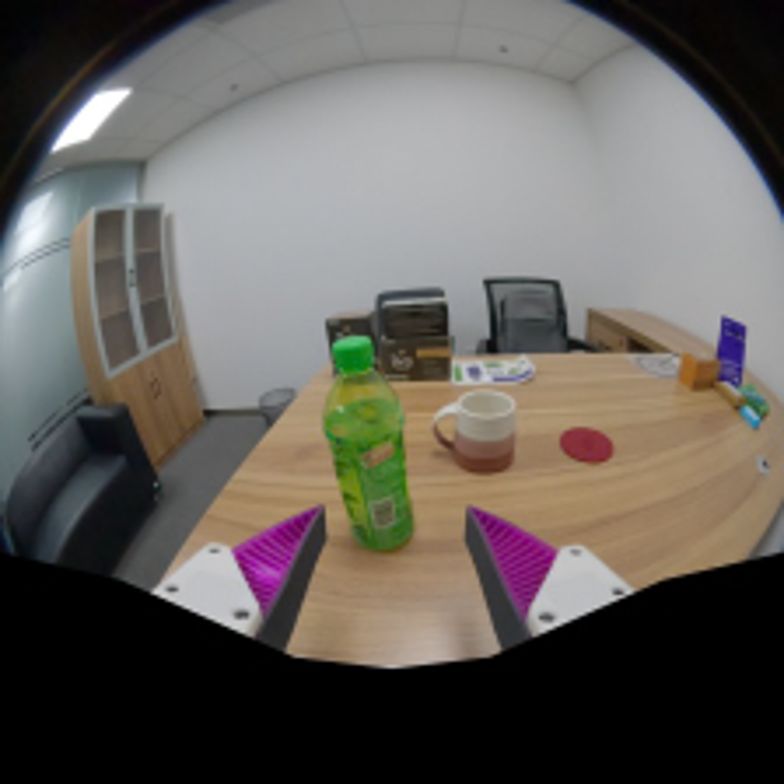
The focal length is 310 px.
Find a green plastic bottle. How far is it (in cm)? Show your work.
Pixel: (369, 449)
Edge pixels: (332, 447), (405, 441)
Size in pixels = sqrt((405 - 332)**2 + (447 - 441)**2) = 73 px
True size ~ 5.4 cm
Distance = focal length * true size / size in pixels = 310 * 5.4 / 73 = 22.9 cm
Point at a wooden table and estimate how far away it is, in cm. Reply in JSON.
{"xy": [631, 491], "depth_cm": 26.7}
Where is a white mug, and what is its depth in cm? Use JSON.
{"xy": [477, 428], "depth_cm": 33.4}
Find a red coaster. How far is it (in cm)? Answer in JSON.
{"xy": [589, 446], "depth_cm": 36.2}
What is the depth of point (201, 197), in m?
1.571
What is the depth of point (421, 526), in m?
0.293
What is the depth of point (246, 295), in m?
1.872
